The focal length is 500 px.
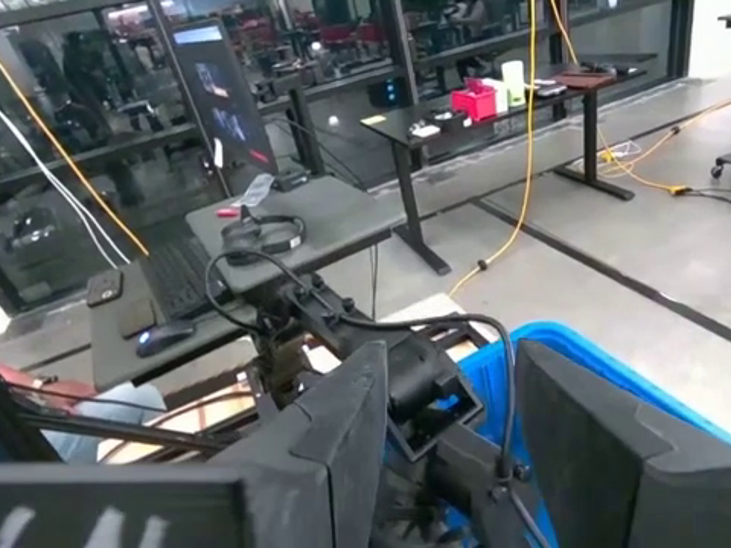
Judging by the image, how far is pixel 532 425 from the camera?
90 millimetres

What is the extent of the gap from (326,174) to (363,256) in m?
1.674

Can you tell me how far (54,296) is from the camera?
142.95 inches

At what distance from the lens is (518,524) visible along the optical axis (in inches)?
15.24

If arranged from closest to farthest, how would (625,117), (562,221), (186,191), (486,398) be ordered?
(486,398) < (562,221) < (186,191) < (625,117)

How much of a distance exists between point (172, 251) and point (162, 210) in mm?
2386

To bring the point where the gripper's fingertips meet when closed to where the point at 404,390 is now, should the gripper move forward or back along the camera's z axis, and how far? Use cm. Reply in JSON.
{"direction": "forward", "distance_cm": 29.9}

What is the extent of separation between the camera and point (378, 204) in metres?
1.351

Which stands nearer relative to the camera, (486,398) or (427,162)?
(486,398)

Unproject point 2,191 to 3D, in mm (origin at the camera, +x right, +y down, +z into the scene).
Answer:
(-2309, -531, 3344)

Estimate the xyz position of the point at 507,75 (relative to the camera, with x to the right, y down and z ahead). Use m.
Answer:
(0.765, -1.066, 2.576)

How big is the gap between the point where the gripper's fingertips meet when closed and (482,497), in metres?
0.336

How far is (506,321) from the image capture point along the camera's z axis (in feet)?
7.760

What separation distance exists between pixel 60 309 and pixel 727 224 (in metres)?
4.240

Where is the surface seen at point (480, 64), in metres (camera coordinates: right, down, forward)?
(0.969, -1.759, 4.057)

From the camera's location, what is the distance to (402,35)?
370.4 cm

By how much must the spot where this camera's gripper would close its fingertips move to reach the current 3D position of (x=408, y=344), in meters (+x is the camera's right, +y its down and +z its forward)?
(0.017, 0.042, 0.313)

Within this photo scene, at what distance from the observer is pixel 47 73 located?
324.4cm

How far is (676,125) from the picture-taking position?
3.943 m

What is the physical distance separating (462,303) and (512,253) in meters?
0.552

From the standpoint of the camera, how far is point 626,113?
14.525 ft

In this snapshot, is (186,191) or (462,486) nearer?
(462,486)

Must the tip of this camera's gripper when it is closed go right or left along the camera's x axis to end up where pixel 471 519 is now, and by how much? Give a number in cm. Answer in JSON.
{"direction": "right", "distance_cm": 6.7}

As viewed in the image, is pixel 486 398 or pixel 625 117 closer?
pixel 486 398

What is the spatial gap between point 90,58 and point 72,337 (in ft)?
5.786

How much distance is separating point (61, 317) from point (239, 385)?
9.650 ft

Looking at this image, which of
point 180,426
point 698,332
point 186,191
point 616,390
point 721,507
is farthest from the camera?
point 186,191
